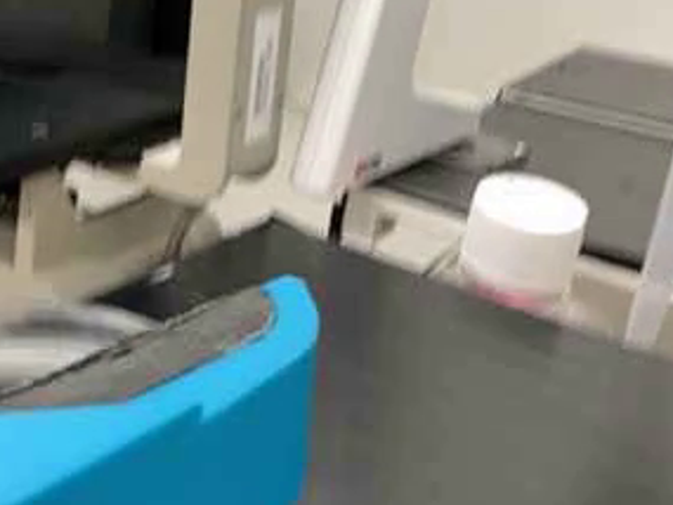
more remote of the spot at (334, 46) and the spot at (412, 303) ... spot at (334, 46)
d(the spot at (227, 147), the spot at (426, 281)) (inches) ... 3.3
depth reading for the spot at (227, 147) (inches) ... 14.1
